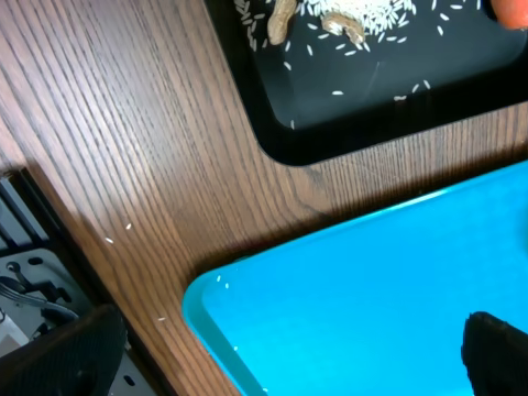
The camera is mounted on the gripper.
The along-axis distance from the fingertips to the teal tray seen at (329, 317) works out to 18cm.
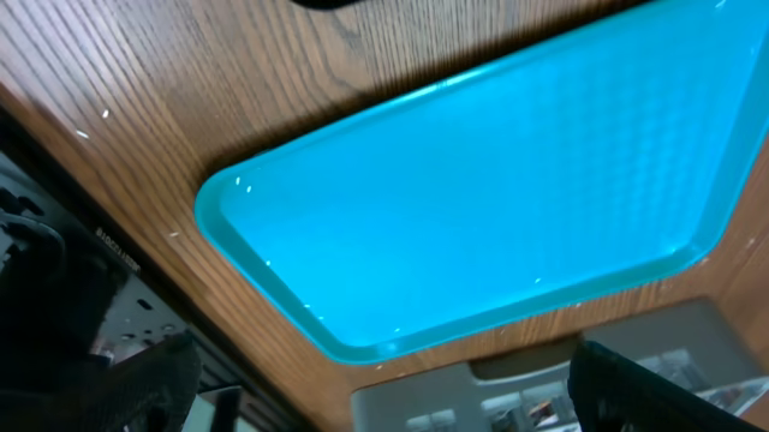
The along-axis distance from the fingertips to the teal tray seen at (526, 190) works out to 22cm.
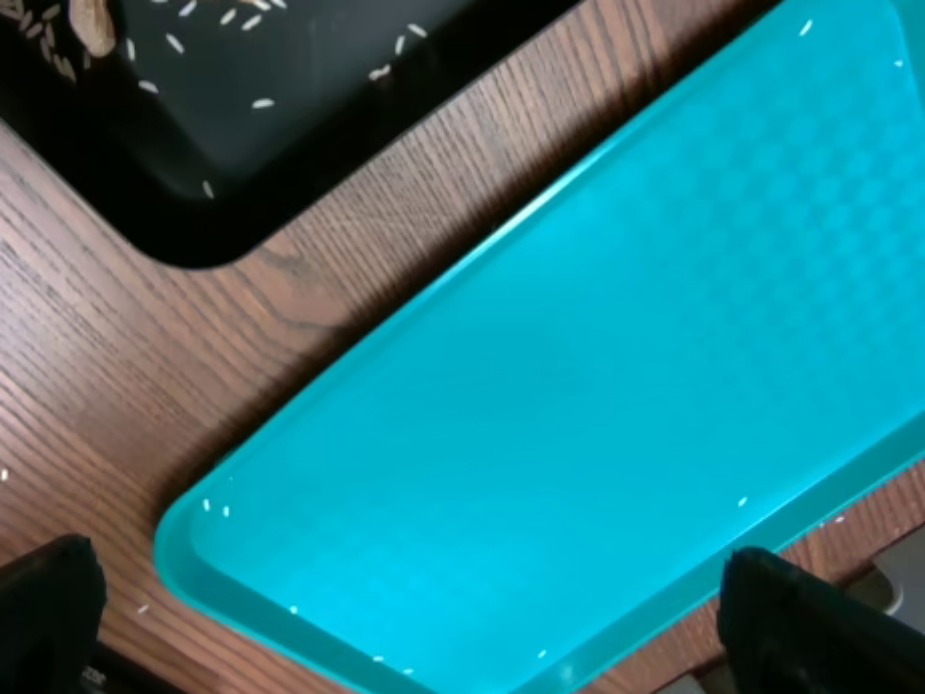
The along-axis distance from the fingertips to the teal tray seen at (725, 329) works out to 22cm.
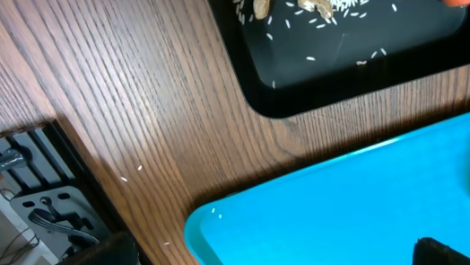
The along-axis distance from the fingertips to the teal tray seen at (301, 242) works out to 18cm.
